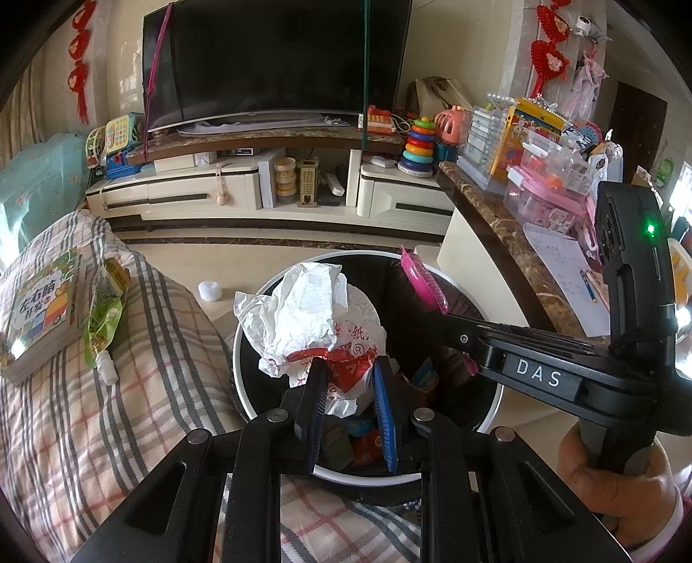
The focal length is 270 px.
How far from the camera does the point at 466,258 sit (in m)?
0.723

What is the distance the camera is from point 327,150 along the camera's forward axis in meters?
1.060

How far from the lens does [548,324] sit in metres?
0.331

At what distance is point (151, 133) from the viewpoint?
83.3cm

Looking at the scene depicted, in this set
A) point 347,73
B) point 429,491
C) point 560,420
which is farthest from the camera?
point 347,73

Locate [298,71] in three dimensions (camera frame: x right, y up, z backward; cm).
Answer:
(-20.2, 87.4, -75.7)

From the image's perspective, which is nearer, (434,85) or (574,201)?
(574,201)

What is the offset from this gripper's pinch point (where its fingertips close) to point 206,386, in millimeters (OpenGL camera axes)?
(-103, -28, -38)

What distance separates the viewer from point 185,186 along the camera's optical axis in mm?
884

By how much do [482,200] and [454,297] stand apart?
445 mm

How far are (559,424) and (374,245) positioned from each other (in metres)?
0.932

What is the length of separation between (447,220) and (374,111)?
0.543 m

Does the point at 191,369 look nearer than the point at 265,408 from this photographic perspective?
No

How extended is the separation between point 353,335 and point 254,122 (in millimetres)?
1105

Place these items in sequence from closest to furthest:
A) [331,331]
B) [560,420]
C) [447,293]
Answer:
[331,331]
[447,293]
[560,420]

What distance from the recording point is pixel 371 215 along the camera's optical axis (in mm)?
1050

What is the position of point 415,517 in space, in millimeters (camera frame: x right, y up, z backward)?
(46, -154, -142)

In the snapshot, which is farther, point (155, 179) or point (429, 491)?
point (155, 179)

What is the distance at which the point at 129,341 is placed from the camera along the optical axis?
0.176m

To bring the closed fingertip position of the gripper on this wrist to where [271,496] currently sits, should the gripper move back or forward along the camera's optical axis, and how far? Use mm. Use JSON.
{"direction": "back", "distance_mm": 80}

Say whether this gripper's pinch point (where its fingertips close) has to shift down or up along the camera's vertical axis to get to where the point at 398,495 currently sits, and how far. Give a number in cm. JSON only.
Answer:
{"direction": "down", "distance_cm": 8.2}

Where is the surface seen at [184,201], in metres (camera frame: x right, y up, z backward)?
(-0.692, 0.408, -0.926)

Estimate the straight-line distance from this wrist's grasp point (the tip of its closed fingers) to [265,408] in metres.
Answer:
0.065

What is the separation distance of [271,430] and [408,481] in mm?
96

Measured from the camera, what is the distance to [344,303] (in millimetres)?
119

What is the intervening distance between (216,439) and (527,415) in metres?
0.764

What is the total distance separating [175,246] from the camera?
992 mm
